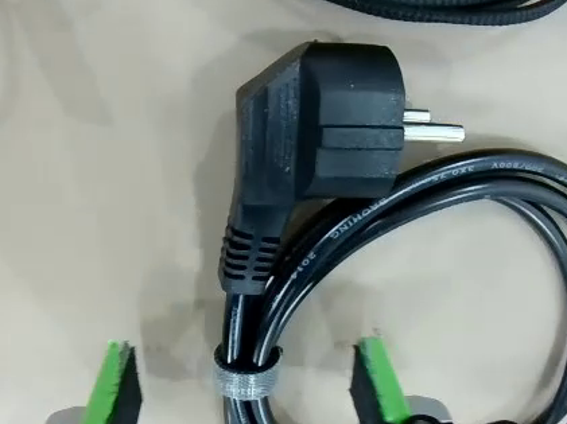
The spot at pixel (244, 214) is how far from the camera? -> 11.7 cm
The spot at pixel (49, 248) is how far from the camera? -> 13.9 cm
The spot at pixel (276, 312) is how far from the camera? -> 13.5 cm
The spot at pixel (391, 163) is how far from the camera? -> 10.6 cm
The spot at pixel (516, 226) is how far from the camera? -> 14.7 cm
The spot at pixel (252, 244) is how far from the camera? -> 12.0 cm
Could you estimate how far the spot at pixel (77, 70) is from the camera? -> 12.3 cm
